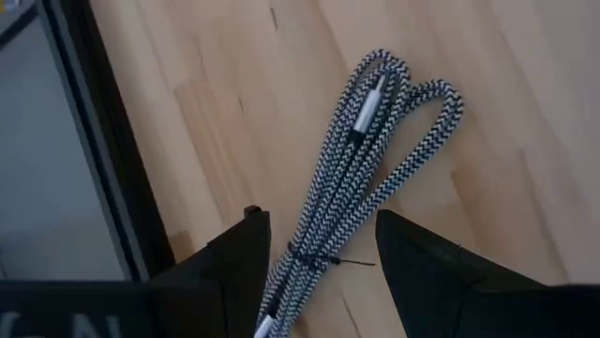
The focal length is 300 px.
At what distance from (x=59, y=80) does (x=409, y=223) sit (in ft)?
0.693

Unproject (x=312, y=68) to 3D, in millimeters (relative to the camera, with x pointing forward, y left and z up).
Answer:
(133, -5, 46)

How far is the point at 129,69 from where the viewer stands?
16.8cm

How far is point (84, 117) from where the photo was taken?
172mm

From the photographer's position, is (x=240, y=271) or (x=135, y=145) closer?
(x=240, y=271)

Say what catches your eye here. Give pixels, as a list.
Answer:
- grey braided USB-C cable (361, 154)

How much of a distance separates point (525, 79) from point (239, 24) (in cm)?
12.1

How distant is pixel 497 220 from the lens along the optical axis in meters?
0.114

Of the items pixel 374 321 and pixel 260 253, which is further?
pixel 374 321

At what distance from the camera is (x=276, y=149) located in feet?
0.466

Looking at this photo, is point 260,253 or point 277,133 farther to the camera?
point 277,133

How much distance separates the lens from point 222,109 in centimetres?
15.0

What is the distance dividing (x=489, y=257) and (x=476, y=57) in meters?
0.076

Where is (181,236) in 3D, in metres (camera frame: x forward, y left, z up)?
(0.165, 0.066, -0.035)

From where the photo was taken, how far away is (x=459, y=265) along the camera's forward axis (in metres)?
0.065

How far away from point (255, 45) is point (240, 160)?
0.178ft

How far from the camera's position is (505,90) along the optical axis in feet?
0.358

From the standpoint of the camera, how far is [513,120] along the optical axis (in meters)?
0.109
